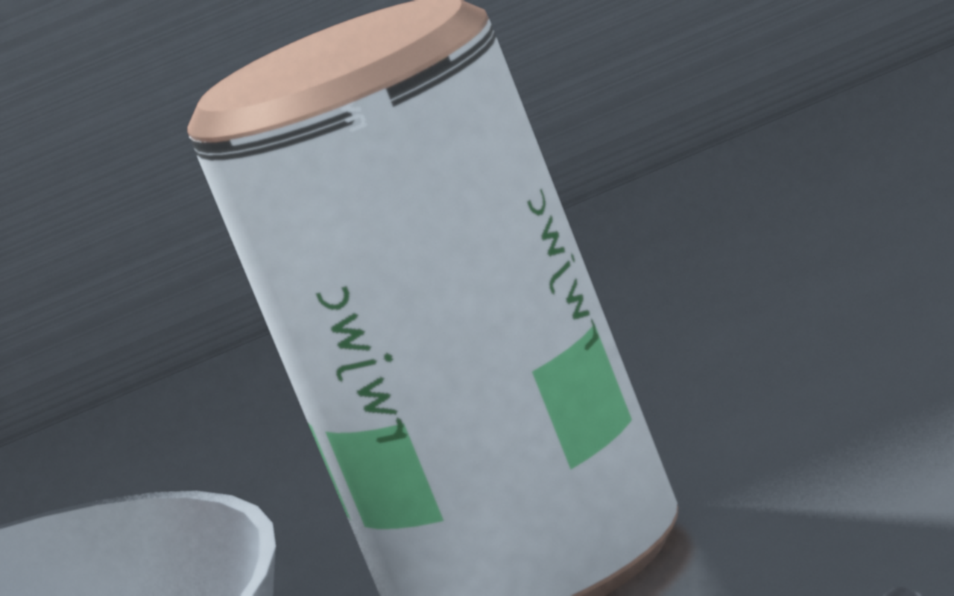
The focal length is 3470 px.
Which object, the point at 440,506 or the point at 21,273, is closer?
the point at 440,506

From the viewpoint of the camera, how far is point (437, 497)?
70.4cm

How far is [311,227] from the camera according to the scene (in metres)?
0.690

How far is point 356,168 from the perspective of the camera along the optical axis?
26.94 inches

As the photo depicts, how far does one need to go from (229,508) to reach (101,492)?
0.724 ft

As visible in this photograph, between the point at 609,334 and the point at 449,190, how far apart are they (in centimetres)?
5.6

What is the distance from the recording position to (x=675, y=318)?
0.883 meters

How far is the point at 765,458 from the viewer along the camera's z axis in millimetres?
759

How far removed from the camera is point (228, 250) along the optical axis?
1032 mm

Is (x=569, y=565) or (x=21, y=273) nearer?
(x=569, y=565)

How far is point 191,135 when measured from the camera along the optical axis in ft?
2.315

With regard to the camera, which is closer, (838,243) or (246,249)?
(246,249)

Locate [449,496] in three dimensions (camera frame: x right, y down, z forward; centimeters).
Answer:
(-0.6, 4.0, 70.4)

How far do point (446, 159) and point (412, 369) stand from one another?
0.142ft

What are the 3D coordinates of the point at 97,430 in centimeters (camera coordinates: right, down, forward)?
(-10.9, 3.8, 99.2)

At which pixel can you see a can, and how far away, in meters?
(434, 309), 0.692 meters

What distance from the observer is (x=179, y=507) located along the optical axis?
28.90 inches

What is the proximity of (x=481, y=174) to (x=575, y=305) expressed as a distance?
37 millimetres
